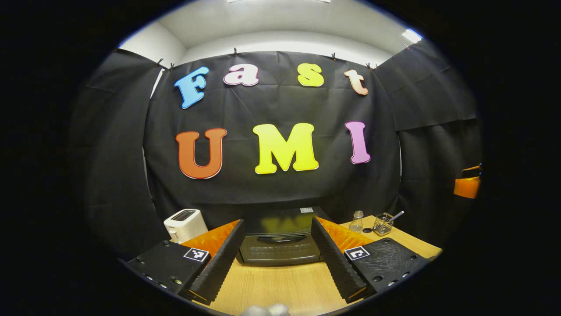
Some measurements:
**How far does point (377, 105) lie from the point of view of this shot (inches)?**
Point (377, 105) is at a depth of 26.8 in.

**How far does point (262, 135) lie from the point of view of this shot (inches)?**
Point (262, 135) is at a depth of 27.0 in.

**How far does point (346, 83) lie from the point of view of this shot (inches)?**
Point (346, 83) is at a depth of 28.6 in.

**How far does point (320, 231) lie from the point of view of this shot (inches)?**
Point (320, 231) is at a depth of 4.3 in.

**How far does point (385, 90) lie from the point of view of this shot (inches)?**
Point (385, 90) is at a depth of 24.4 in.

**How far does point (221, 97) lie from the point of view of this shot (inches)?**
Point (221, 97) is at a depth of 26.1 in.

